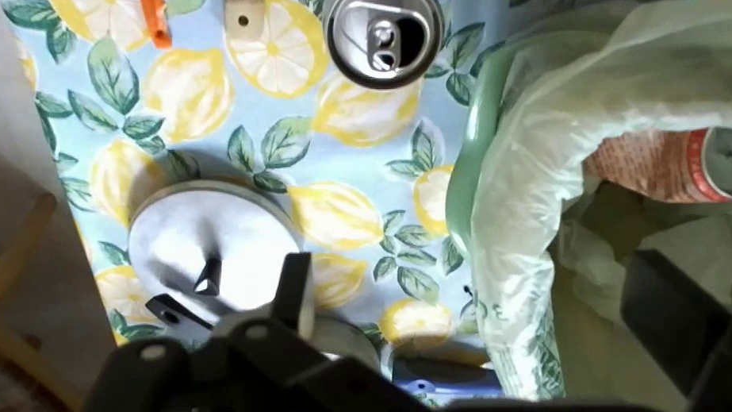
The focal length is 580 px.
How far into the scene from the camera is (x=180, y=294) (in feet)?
1.75

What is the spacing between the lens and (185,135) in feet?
1.54

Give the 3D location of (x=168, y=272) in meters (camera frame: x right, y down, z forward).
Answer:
(-0.177, 0.060, 0.522)

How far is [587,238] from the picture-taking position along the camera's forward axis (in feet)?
1.45

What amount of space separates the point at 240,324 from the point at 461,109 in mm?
363

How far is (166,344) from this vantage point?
0.356 ft

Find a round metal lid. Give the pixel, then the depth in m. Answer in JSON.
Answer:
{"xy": [201, 228], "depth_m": 0.494}

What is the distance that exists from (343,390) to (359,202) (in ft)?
1.36

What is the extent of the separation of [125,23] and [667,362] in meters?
0.41

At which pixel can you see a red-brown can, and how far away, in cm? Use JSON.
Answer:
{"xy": [653, 164], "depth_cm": 27.4}

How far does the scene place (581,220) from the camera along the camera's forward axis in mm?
459

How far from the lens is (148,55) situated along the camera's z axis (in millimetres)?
432

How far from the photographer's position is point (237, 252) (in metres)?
0.51

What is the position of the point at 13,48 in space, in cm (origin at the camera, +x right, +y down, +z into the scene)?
(-74.2, -33.2, 121.6)

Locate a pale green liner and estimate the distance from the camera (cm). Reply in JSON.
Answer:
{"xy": [522, 228], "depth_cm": 26.0}

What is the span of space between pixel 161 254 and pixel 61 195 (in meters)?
1.09

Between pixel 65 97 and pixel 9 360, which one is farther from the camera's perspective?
pixel 9 360

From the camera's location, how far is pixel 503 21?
1.352 feet

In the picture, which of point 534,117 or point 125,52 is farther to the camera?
point 125,52

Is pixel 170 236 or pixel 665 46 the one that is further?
pixel 170 236
